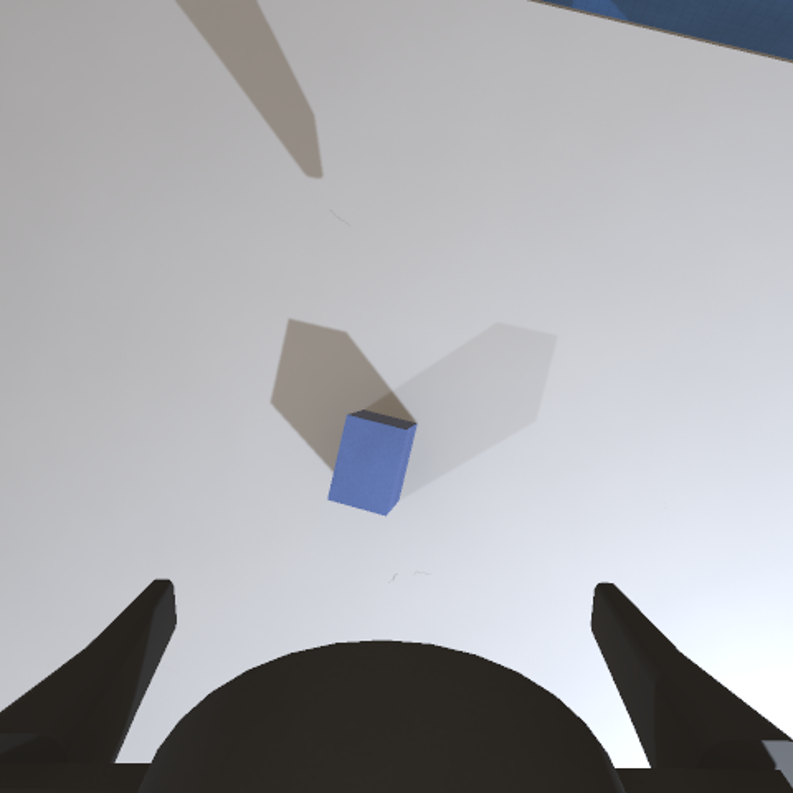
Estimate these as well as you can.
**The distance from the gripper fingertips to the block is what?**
~8.0cm

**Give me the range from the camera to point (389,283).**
~26.3cm

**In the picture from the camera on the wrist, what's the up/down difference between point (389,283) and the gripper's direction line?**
up 6.1cm

